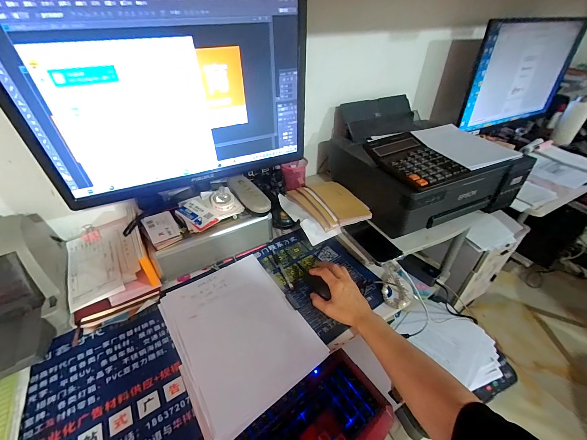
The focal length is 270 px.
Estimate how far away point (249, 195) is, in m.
0.633
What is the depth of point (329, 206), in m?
0.719
